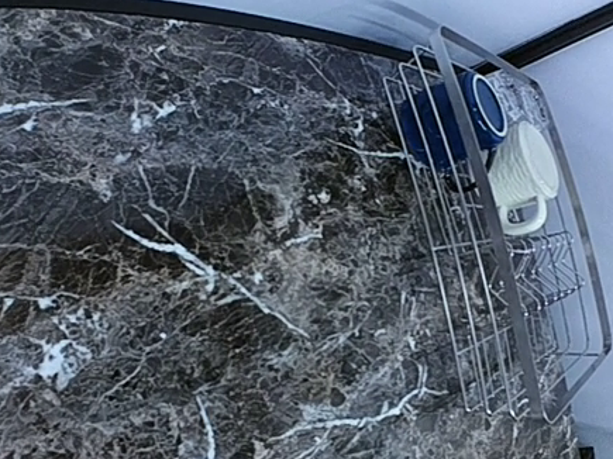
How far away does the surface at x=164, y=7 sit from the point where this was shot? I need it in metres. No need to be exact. 0.37 m from the camera.
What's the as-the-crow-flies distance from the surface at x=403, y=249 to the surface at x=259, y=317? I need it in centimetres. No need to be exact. approx 20 cm
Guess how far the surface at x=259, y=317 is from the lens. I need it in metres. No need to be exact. It's 0.35 m away.
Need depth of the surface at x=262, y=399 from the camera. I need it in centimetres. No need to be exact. 33 cm, roughly.
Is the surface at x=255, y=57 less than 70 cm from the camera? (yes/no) Yes.
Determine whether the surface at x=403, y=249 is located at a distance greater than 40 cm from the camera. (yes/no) Yes.
